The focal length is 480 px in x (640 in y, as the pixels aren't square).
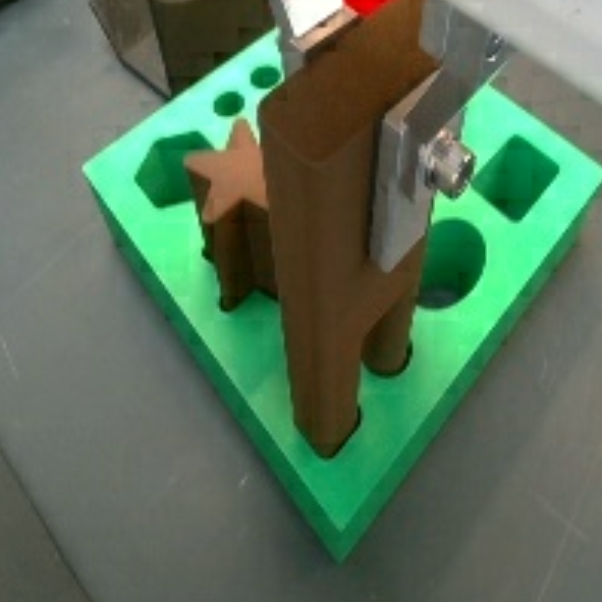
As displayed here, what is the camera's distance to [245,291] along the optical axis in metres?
0.250

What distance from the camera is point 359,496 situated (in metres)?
0.207

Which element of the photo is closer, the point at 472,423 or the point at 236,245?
the point at 236,245

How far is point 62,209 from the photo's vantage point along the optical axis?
0.360 m

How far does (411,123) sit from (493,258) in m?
0.158

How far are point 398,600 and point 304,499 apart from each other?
0.199 ft

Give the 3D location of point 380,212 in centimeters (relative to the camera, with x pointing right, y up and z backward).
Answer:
(2.3, 2.0, -14.0)

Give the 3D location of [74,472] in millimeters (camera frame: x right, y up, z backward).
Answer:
(-125, -71, -271)

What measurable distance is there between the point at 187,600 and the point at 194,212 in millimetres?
156

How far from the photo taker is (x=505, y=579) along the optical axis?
23.2 cm

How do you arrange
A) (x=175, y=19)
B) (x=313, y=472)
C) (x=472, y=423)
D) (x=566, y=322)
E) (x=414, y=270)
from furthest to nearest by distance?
(x=175, y=19), (x=566, y=322), (x=472, y=423), (x=313, y=472), (x=414, y=270)

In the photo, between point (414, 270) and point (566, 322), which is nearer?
point (414, 270)

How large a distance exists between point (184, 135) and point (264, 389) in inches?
5.98

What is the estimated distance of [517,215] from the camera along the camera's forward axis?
32.8 cm

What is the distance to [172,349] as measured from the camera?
301 millimetres

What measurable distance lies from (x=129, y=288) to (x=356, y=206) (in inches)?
8.99

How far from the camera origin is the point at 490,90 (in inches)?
12.47

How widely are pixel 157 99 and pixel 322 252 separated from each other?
1.054 ft

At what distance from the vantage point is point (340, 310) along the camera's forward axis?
16.1 cm

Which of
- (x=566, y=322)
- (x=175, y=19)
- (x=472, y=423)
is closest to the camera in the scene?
(x=472, y=423)

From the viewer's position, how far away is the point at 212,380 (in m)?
0.280

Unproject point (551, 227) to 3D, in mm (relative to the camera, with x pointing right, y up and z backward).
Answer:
(143, 31, -264)

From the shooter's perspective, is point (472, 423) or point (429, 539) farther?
point (472, 423)
